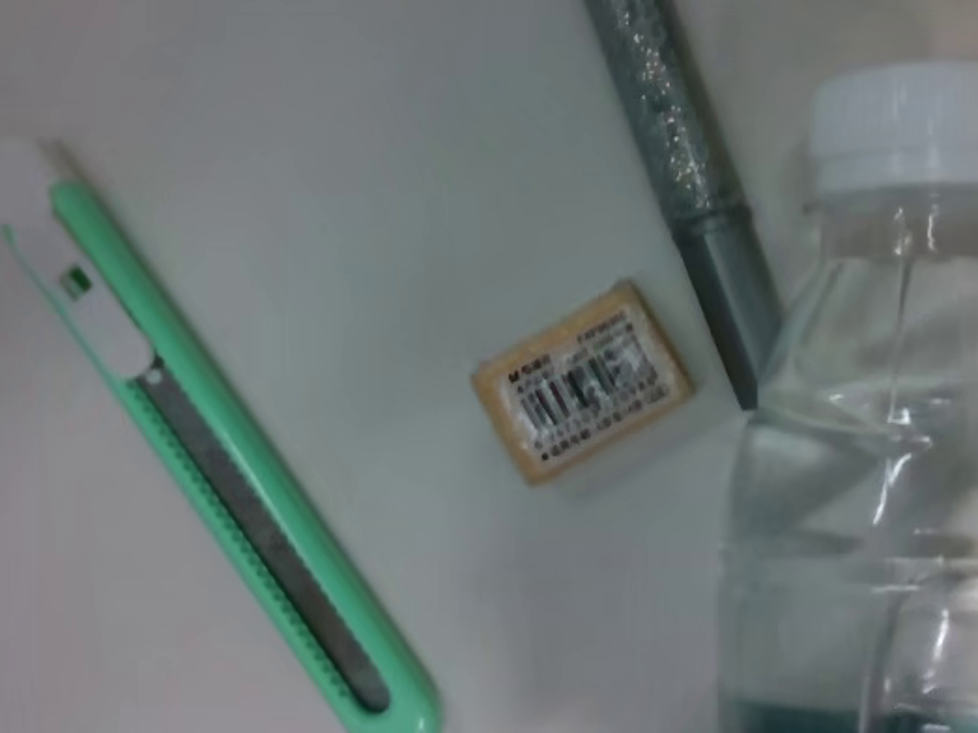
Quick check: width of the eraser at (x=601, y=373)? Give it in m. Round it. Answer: 0.02
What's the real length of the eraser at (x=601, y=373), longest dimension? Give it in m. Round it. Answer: 0.03
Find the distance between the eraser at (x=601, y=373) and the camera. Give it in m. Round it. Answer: 0.19
